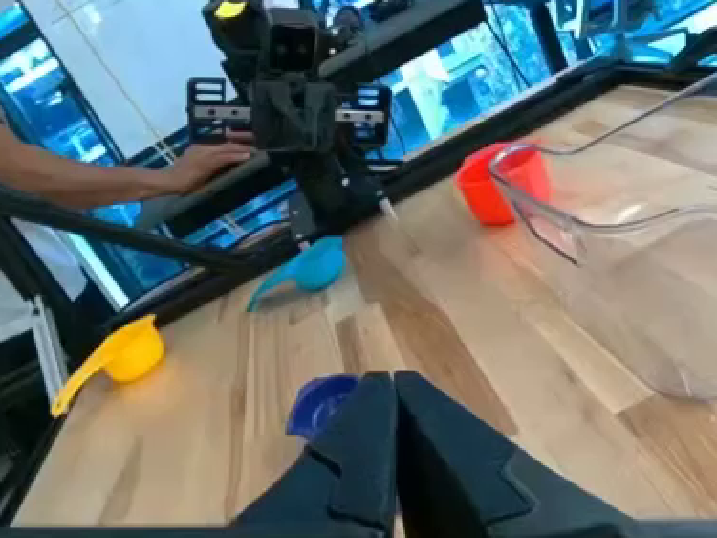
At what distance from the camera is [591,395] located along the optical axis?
333mm

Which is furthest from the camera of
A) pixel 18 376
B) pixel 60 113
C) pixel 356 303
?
pixel 60 113

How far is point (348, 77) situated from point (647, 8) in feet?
9.178

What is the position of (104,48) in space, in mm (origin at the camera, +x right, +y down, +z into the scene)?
(-1269, -1094, 3072)

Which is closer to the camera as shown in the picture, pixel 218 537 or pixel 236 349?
pixel 218 537

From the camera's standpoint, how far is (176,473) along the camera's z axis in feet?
1.494

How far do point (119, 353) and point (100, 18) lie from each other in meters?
2.908

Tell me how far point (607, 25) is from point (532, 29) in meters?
0.669

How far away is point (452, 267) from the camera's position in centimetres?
54.1

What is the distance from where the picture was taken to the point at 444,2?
3.708 ft

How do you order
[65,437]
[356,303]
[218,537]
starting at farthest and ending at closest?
[65,437]
[356,303]
[218,537]

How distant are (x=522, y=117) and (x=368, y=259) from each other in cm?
28.7

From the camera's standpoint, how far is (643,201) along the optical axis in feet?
1.592

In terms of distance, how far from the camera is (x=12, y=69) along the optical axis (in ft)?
10.685

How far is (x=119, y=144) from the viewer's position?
127.26 inches

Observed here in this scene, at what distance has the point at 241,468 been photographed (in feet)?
1.393

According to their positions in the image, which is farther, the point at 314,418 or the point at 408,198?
the point at 408,198

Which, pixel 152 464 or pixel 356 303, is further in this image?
pixel 356 303

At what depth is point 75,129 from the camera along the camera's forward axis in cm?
334.3

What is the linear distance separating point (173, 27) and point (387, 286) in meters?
2.952

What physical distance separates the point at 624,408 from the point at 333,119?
0.357 m

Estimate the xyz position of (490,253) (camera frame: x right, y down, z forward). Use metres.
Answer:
(0.111, -0.012, 0.530)

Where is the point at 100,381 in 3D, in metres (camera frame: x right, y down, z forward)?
(-0.301, 0.132, 0.707)
